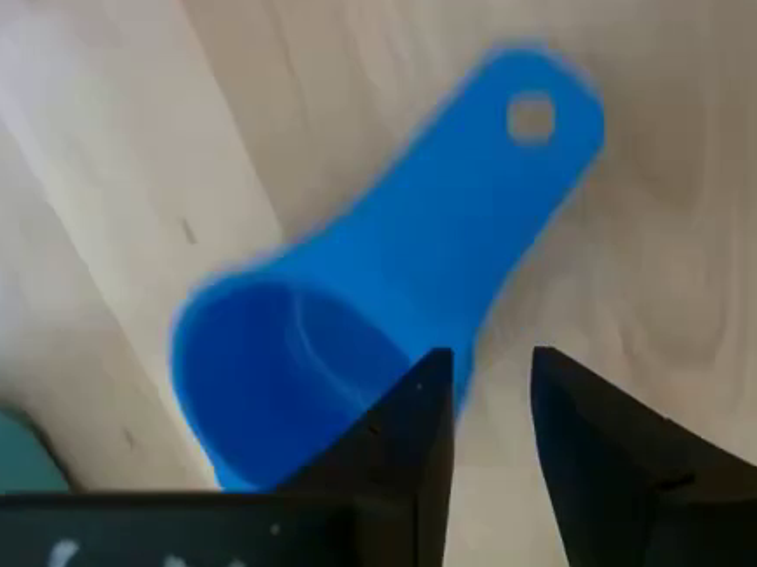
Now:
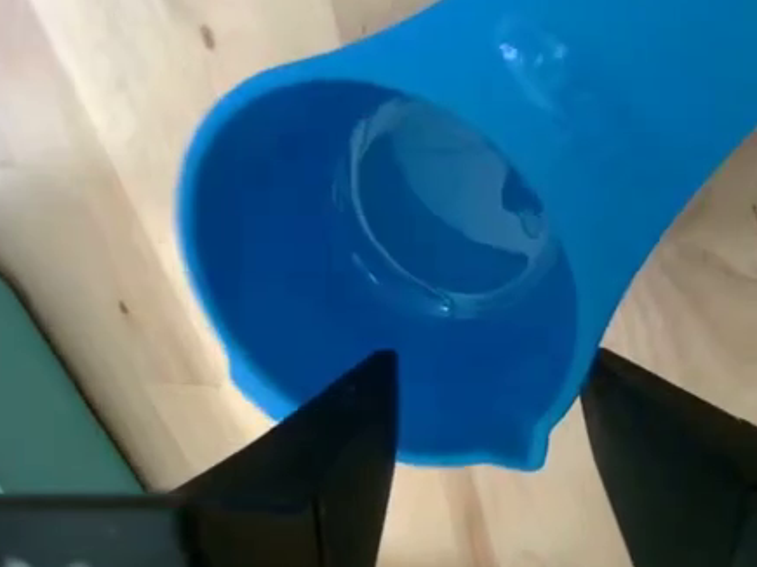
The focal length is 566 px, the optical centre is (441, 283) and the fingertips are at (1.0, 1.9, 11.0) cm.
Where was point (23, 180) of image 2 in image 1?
[46, 340]
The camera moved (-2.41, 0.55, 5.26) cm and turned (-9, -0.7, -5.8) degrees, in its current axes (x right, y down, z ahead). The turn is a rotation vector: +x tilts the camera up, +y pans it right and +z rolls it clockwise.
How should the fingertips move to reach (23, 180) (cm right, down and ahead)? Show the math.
In image 1: (46, 340)
Lens distortion: small
With the camera's turn undone = (46, 340) rotated by (9, 0.7, 5.8) degrees = (56, 211)
Parallax in x = 56 − 23 = 33 px
Pixels from centre = 56 − 441 = -385 px
Depth = (focal length × move right − pixels from centre × move ahead) / parallax = (566 × (-2.41) − (-385) × 5.26) / 33 = (-1364.06 − (-2025.1)) / 33 = 661.04 / 33 = 20.0 cm
Right of the camera ≈ -15.0 cm
Down from the camera ≈ -3.7 cm
Offset = (right, down, depth) − fingertips = (-15.0, -3.7, 20.0) − (1.0, 1.9, 11.0) = (-16.0, -5.6, 9.0) cm
If I closed now, would that point be between the fingertips? no
